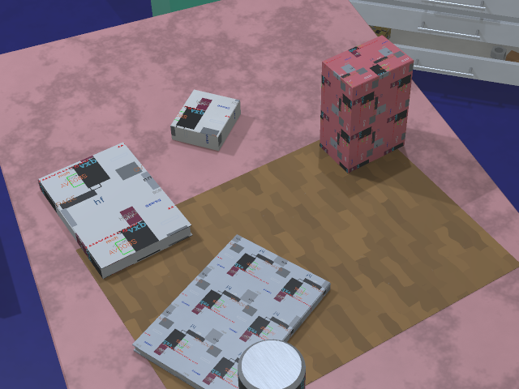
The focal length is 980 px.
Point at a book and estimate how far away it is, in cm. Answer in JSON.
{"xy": [114, 209], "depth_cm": 123.5}
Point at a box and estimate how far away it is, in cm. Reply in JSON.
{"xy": [365, 102], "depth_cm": 122.3}
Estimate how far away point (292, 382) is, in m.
0.93
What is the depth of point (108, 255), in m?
1.18
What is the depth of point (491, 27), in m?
2.64
